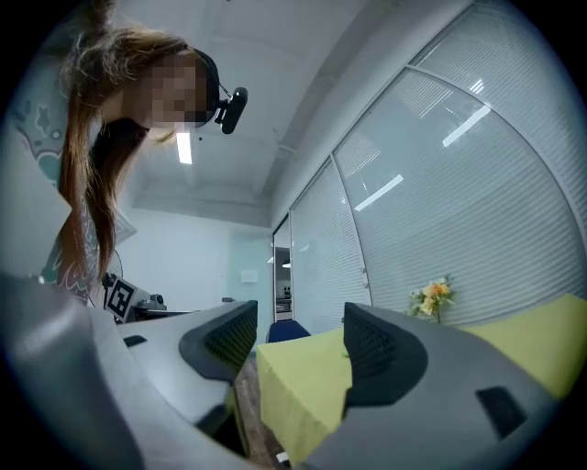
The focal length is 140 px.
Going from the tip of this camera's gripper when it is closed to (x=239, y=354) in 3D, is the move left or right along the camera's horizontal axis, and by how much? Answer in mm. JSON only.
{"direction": "left", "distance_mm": 28}

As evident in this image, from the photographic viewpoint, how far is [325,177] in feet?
4.45

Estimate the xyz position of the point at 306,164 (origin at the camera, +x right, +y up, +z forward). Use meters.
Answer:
(0.137, 0.949, 1.752)

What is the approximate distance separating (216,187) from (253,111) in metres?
1.79

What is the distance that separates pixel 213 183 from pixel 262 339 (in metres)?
3.19

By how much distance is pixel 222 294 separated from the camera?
1.99 m

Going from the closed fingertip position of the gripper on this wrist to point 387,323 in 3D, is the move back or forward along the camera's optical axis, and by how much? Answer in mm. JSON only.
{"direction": "back", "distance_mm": 52}

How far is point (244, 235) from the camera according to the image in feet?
8.43

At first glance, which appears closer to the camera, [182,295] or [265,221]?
[182,295]

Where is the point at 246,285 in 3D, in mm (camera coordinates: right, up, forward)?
(-863, -861, 2217)

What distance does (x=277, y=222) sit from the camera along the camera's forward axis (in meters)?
2.55

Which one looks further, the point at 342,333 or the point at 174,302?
the point at 174,302

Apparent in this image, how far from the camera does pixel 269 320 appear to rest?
212.9 cm

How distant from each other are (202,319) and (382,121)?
1271mm

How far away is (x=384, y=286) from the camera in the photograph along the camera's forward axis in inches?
26.00

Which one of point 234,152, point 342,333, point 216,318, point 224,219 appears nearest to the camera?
point 216,318

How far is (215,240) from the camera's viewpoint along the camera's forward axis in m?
2.29

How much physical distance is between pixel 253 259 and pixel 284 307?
105.9cm

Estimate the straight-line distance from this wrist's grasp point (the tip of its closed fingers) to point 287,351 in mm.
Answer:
602

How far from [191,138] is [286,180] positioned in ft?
5.32

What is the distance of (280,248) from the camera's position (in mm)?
2789

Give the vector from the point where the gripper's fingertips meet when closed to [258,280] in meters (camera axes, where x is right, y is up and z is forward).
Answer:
(-0.674, -0.755, 2.229)

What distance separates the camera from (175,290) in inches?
66.39

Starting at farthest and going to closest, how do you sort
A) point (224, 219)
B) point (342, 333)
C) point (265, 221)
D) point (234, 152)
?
1. point (265, 221)
2. point (224, 219)
3. point (234, 152)
4. point (342, 333)

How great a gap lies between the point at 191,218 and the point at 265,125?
2.10m

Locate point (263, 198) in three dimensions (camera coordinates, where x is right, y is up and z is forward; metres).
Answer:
(-0.771, 0.846, 3.131)
